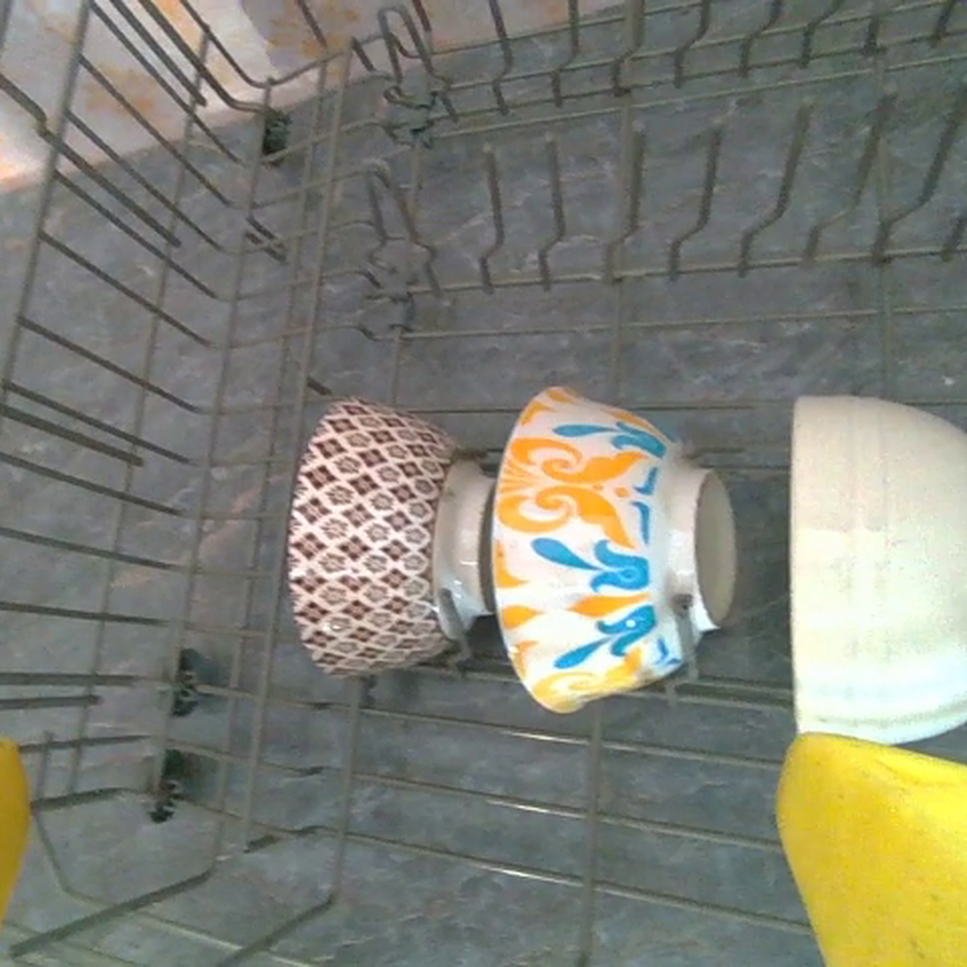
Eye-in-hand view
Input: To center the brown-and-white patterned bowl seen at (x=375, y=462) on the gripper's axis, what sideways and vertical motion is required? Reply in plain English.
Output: The in-plane displacement from the gripper axis to the brown-and-white patterned bowl seen at (x=375, y=462) amounts to 0.9 cm left and 5.0 cm down.
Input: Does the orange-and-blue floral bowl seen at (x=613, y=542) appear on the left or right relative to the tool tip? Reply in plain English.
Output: To line up with the orange-and-blue floral bowl seen at (x=613, y=542), the gripper must shift right.
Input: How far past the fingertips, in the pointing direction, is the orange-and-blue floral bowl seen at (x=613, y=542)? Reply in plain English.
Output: Only counting the approach direction, the orange-and-blue floral bowl seen at (x=613, y=542) is forward of the fingertip plane by 14.5 cm.
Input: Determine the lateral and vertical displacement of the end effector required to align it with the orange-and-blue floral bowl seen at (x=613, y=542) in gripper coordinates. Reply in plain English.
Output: The sideways and vertical offset from the gripper's axis to the orange-and-blue floral bowl seen at (x=613, y=542) is 6.7 cm right and 5.4 cm down.
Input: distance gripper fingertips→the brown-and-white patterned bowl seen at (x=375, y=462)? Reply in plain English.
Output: From the fingertips, the distance to the brown-and-white patterned bowl seen at (x=375, y=462) comes to 20.1 cm.
